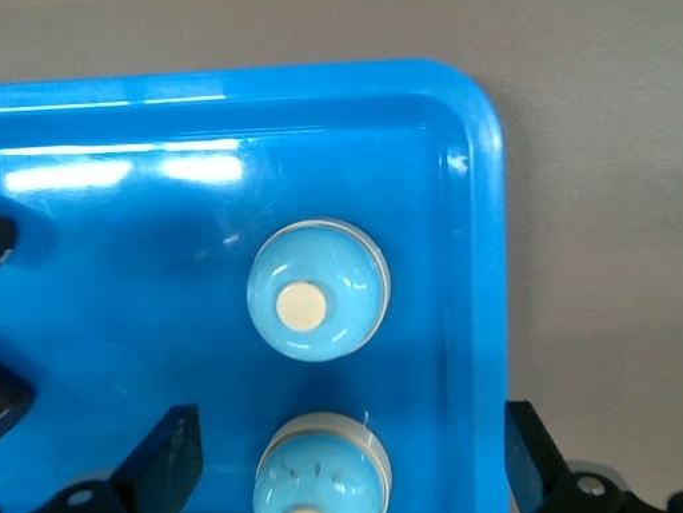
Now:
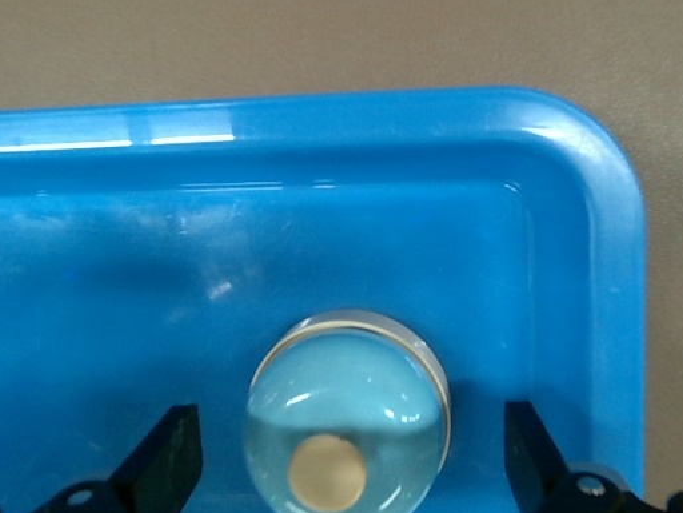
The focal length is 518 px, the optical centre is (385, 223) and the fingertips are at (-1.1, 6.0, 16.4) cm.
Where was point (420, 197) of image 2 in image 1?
[367, 138]
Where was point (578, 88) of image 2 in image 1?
[473, 62]
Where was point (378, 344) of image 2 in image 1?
[340, 235]
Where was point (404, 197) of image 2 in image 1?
[356, 138]
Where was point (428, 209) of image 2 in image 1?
[373, 146]
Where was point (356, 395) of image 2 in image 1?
[324, 264]
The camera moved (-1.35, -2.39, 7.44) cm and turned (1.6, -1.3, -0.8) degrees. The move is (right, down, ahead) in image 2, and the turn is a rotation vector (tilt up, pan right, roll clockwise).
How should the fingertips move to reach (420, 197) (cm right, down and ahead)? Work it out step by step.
Match in image 1: (367, 138)
Lens distortion: small
Corrected for the turn = (367, 138) rotated by (-1.6, 1.3, 0.8) degrees = (380, 153)
Parallax in y = 153 − 197 = -44 px
Pixels from centre = 153 − 223 = -70 px
Depth = (focal length × move down − pixels from centre × move ahead) / parallax = (518 × (-2.39) − (-70) × 7.44) / (-44) = (-1238.02 − (-520.8)) / (-44) = -717.22 / (-44) = 16.3 cm
Right of the camera = (x − centre x) × depth / focal length = (420 − 385) × 16.3 / 518 = 1.1 cm
Down from the camera = (y − centre y) × depth / focal length = (197 − 223) × 16.3 / 518 = -0.8 cm
From the fingertips = (right, down, depth) − fingertips = (1.1, -0.8, 16.3) − (-1.1, 6.0, 16.4) = (2.2, -6.8, -0.1) cm
Between the fingers? no
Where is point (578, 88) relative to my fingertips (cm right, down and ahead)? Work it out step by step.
Match in image 1: (473, 62)
Lens distortion: small
Corrected for the turn = (473, 62) rotated by (-1.6, 1.3, 0.8) degrees = (487, 78)
Parallax in x = 487 − 578 = -91 px
Pixels from centre = 487 − 385 = 102 px
Depth = (focal length × move right − pixels from centre × move ahead) / parallax = (518 × (-1.35) − 102 × 7.44) / (-91) = (-699.3 − 758.88) / (-91) = -1458.18 / (-91) = 16.0 cm
Right of the camera = (x − centre x) × depth / focal length = (578 − 385) × 16.0 / 518 = 6.0 cm
Down from the camera = (y − centre y) × depth / focal length = (88 − 223) × 16.0 / 518 = -4.2 cm
From the fingertips = (right, down, depth) − fingertips = (6.0, -4.2, 16.0) − (-1.1, 6.0, 16.4) = (7.1, -10.2, -0.4) cm
Between the fingers? no
